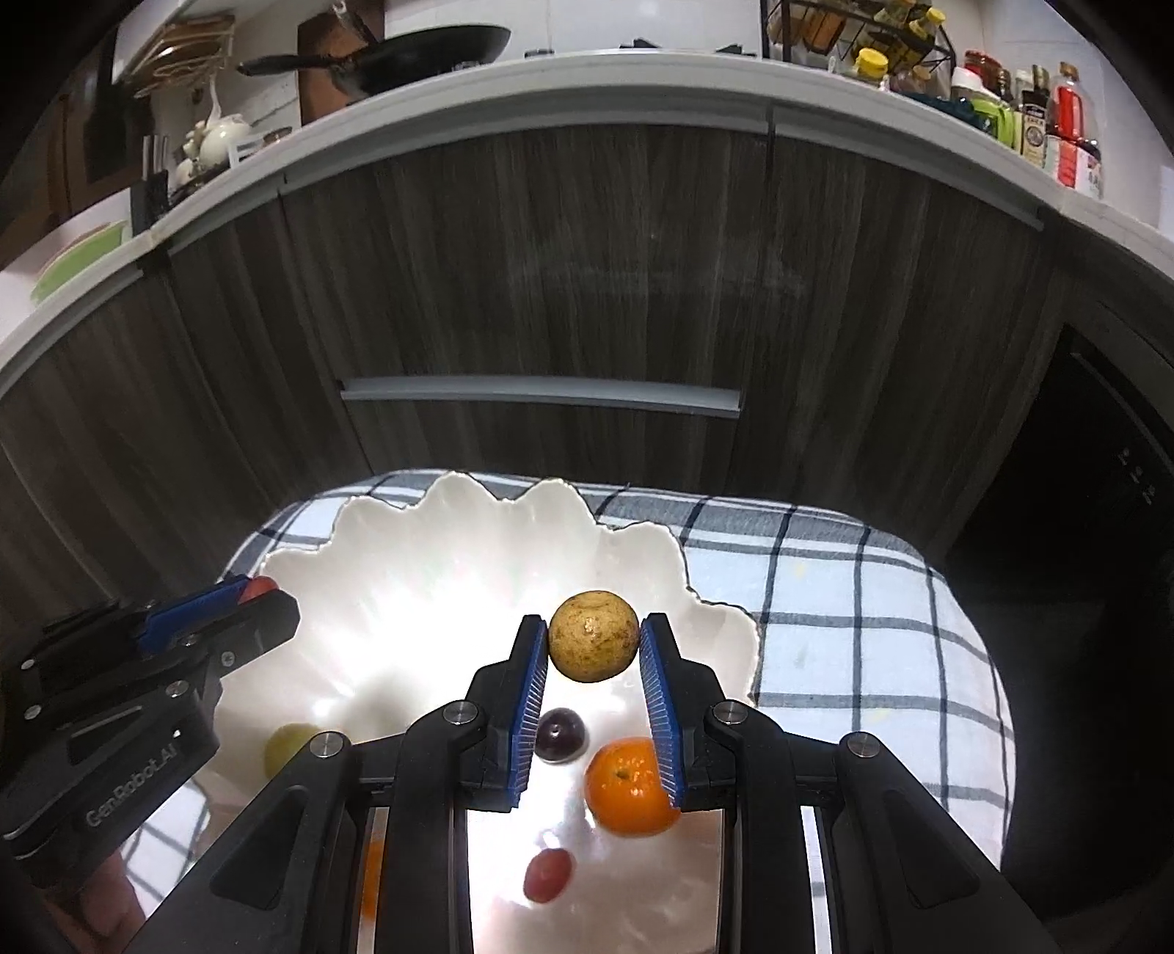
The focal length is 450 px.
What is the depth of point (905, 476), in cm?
54.0
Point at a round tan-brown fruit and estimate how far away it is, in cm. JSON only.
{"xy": [593, 636], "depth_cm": 11.4}
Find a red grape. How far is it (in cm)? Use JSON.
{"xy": [547, 875], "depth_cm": 14.6}
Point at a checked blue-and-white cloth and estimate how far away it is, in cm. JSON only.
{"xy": [844, 624], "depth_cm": 24.3}
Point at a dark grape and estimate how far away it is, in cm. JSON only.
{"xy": [559, 734], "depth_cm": 18.8}
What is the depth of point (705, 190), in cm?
35.2
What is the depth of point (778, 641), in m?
0.243
